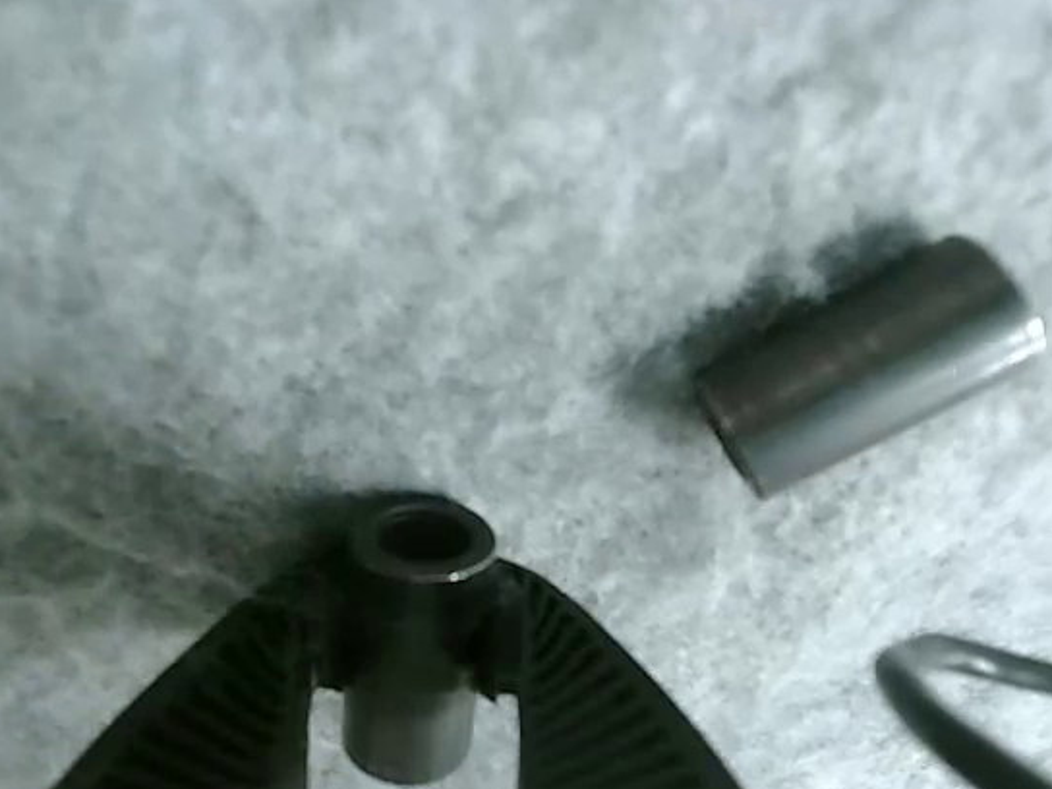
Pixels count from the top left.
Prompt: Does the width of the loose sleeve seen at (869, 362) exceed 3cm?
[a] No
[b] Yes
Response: [a]

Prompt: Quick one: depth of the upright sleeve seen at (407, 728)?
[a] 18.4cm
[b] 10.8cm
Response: [b]

